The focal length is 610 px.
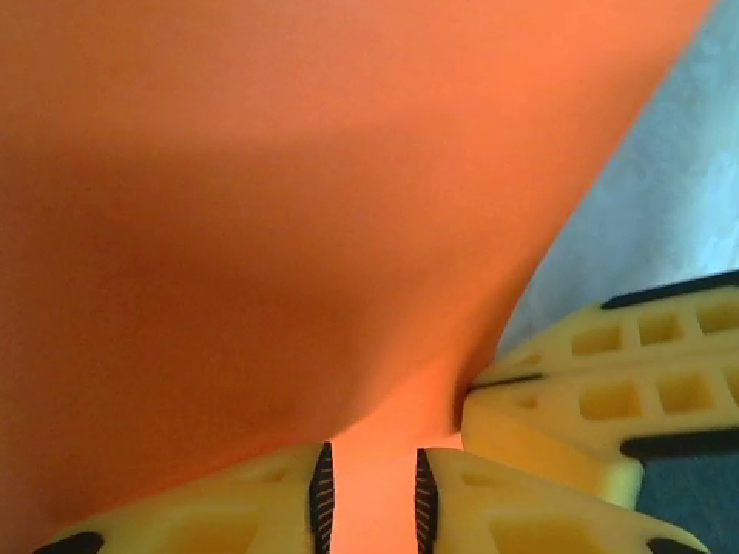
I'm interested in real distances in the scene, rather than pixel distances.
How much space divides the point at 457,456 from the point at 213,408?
0.117 feet

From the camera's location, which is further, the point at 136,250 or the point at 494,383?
the point at 494,383

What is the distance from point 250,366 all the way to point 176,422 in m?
0.013

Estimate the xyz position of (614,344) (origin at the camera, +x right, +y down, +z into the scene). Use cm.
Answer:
(5.1, 1.4, 12.7)

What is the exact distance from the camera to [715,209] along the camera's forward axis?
20.6 cm

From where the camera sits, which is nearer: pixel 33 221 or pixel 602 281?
pixel 33 221

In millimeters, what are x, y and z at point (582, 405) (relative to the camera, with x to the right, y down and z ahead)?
(39, 23, 111)

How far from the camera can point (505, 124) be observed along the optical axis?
0.395 ft

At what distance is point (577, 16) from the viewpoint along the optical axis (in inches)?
5.10

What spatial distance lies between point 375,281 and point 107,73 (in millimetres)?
54

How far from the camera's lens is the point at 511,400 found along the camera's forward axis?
4.65 inches

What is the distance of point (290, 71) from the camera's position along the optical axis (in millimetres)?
86

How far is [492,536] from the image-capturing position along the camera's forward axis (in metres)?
0.067

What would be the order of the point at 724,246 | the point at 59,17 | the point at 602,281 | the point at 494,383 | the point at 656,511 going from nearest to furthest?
the point at 59,17 → the point at 656,511 → the point at 494,383 → the point at 602,281 → the point at 724,246

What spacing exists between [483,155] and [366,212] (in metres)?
0.031

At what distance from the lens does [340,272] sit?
0.100 m

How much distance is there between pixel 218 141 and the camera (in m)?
0.081

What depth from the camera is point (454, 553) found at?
6.5cm

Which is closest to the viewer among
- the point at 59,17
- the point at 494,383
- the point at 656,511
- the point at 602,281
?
the point at 59,17

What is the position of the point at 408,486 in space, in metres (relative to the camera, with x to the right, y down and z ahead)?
(0.008, 0.042, 0.124)

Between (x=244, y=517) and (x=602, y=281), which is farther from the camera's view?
(x=602, y=281)

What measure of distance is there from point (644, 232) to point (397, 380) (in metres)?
0.099
